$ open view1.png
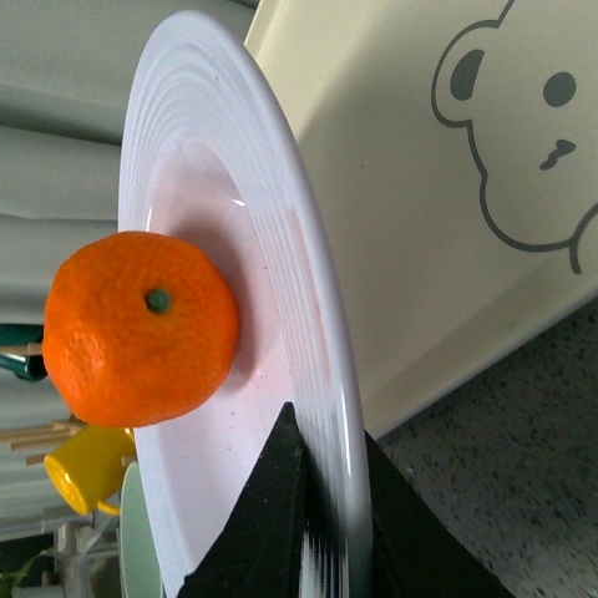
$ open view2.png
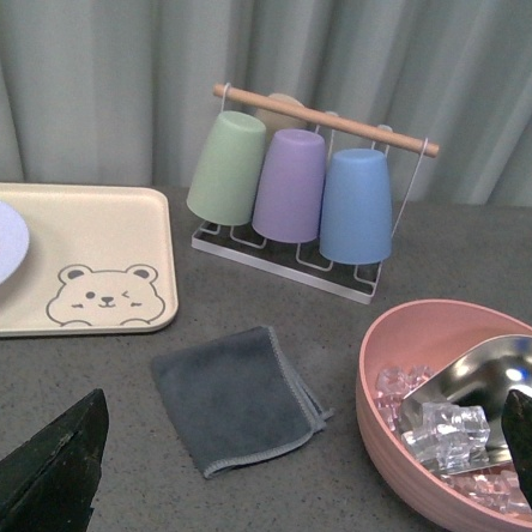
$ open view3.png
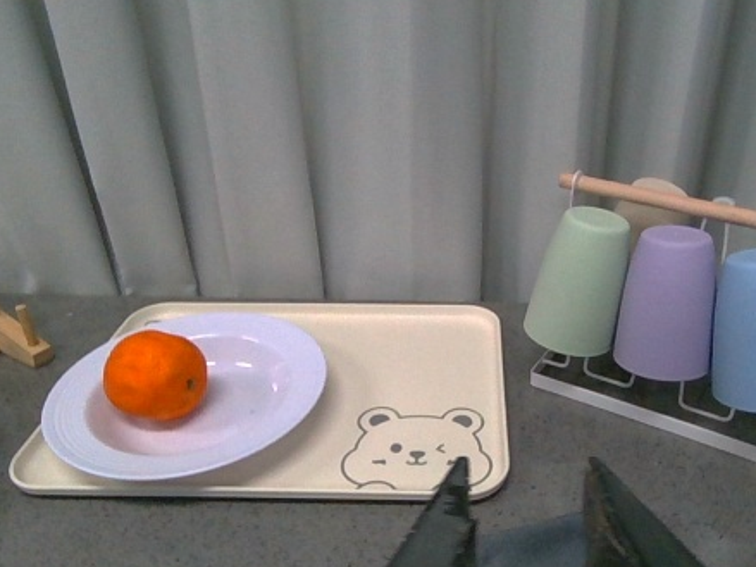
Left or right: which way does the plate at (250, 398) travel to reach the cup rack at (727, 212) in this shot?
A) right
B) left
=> A
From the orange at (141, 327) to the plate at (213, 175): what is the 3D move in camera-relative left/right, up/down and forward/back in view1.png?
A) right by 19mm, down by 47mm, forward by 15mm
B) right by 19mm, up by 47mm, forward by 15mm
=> B
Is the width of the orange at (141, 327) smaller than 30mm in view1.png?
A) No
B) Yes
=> A
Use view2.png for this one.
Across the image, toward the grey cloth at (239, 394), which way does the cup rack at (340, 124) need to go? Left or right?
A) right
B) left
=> B
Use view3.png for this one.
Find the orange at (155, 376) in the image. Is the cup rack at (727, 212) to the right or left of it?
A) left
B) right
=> B
